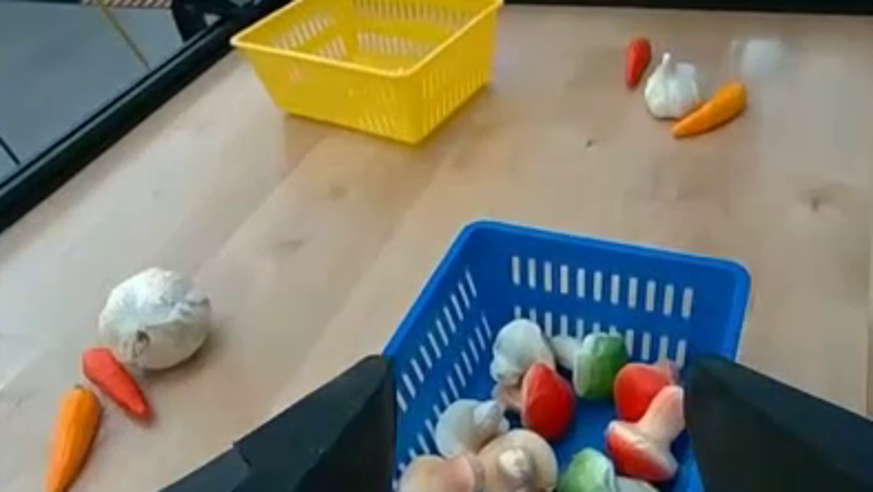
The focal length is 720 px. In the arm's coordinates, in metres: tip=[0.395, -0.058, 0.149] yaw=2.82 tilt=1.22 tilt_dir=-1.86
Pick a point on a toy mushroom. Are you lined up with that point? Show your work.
Toy mushroom: pixel (439, 479)
Spot straight below the gripper: below the image
Gap right in the image ≈ -0.034 m
Gap up in the image ≈ 0.075 m
Image right, in the arm's axes = (cos(yaw), sin(yaw)) = (cos(2.82), sin(2.82)) = (-0.949, 0.316)
Image up, in the arm's axes = (-sin(yaw), cos(yaw)) = (-0.316, -0.949)
Move = gap right * image right + gap up * image up = -0.034 * (-0.949, 0.316) + 0.075 * (-0.316, -0.949) = (0.009, -0.082) m
Target = tip + move = (0.395, -0.058) + (0.009, -0.082) = (0.404, -0.140) m
Distance to move = sqrt(0.009^2 + (-0.082)^2) = 0.082 m
Lined up (within 0.02 m)? 0.082 >= 0.02, so no
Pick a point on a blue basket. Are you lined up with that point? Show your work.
Blue basket: pixel (568, 280)
Spot straight below the gripper: below the image
Gap right in the image ≈ 0.017 m
Gap up in the image ≈ 0.150 m
Image right, in the arm's axes = (cos(yaw), sin(yaw)) = (cos(2.82), sin(2.82)) = (-0.949, 0.316)
Image up, in the arm's axes = (-sin(yaw), cos(yaw)) = (-0.316, -0.949)
Move = gap right * image right + gap up * image up = 0.017 * (-0.949, 0.316) + 0.150 * (-0.316, -0.949) = (-0.064, -0.137) m
Target = tip + move = (0.395, -0.058) + (-0.064, -0.137) = (0.331, -0.195) m
Distance to move = sqrt((-0.064)^2 + (-0.137)^2) = 0.151 m
Lined up (within 0.02 m)? 0.151 >= 0.02, so no
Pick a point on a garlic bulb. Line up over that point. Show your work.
Garlic bulb: pixel (153, 320)
Spot straight below the gripper: below the image
Gap right in the image ≈ -0.165 m
Gap up in the image ≈ 0.159 m
Image right, in the arm's axes = (cos(yaw), sin(yaw)) = (cos(2.82), sin(2.82)) = (-0.949, 0.316)
Image up, in the arm's axes = (-sin(yaw), cos(yaw)) = (-0.316, -0.949)
Move = gap right * image right + gap up * image up = -0.165 * (-0.949, 0.316) + 0.159 * (-0.316, -0.949) = (0.106, -0.203) m
Target = tip + move = (0.395, -0.058) + (0.106, -0.203) = (0.501, -0.261) m
Distance to move = sqrt(0.106^2 + (-0.203)^2) = 0.229 m
Lined up to begin with (within 0.02 m)? 0.229 >= 0.02, so no
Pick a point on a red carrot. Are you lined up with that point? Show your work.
Red carrot: pixel (105, 373)
Spot straight below the gripper: below the image
Gap right in the image ≈ -0.193 m
Gap up in the image ≈ 0.150 m
Image right, in the arm's axes = (cos(yaw), sin(yaw)) = (cos(2.82), sin(2.82)) = (-0.949, 0.316)
Image up, in the arm's axes = (-sin(yaw), cos(yaw)) = (-0.316, -0.949)
Move = gap right * image right + gap up * image up = -0.193 * (-0.949, 0.316) + 0.150 * (-0.316, -0.949) = (0.136, -0.203) m
Target = tip + move = (0.395, -0.058) + (0.136, -0.203) = (0.531, -0.261) m
Distance to move = sqrt(0.136^2 + (-0.203)^2) = 0.244 m
Lined up (within 0.02 m)? 0.244 >= 0.02, so no
